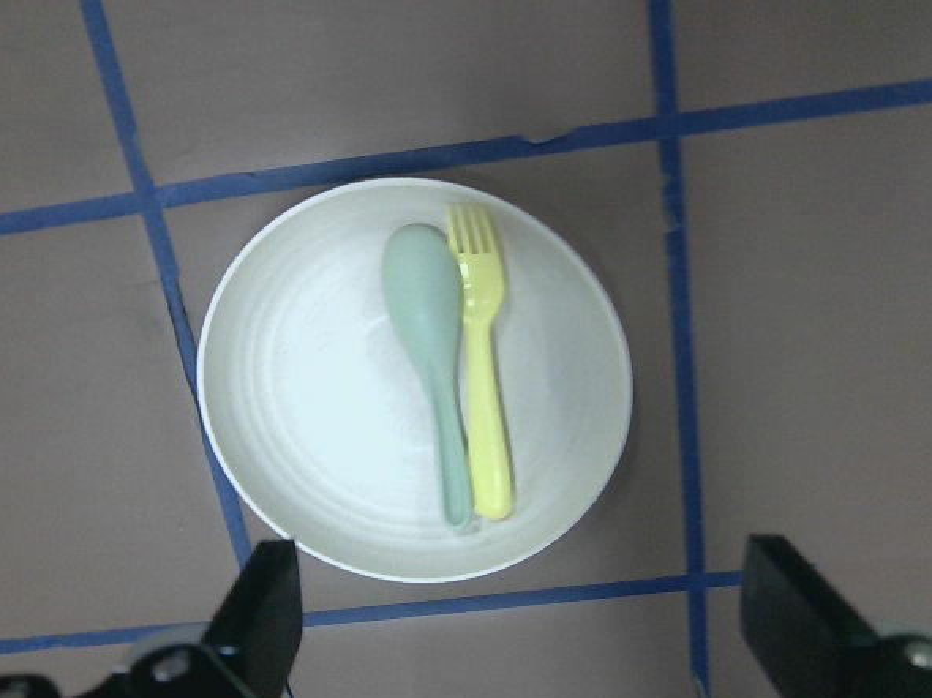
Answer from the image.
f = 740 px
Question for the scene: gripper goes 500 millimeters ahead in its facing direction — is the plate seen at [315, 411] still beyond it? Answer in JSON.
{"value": false}
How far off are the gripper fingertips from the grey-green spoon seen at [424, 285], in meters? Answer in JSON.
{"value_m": 0.189}
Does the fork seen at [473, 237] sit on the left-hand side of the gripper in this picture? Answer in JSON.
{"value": true}
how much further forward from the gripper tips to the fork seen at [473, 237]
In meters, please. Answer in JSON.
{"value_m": 0.185}
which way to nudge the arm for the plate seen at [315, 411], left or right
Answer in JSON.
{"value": "left"}
